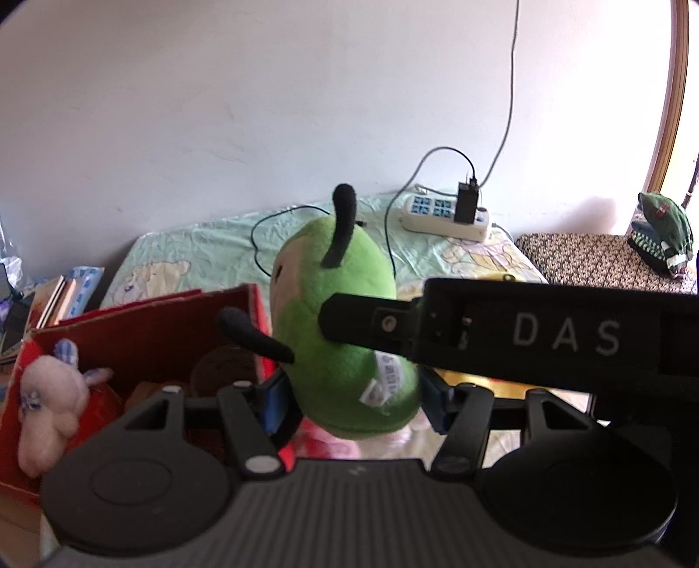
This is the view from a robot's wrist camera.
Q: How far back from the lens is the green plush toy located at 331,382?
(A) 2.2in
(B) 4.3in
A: B
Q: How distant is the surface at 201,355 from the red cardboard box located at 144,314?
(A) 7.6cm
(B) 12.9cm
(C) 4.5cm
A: A
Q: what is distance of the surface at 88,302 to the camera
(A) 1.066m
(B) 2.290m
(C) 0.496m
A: C
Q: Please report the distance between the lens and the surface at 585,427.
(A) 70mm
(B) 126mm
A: A
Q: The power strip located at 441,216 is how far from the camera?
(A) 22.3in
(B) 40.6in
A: A
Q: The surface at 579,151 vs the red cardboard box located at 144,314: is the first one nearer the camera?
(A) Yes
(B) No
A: B
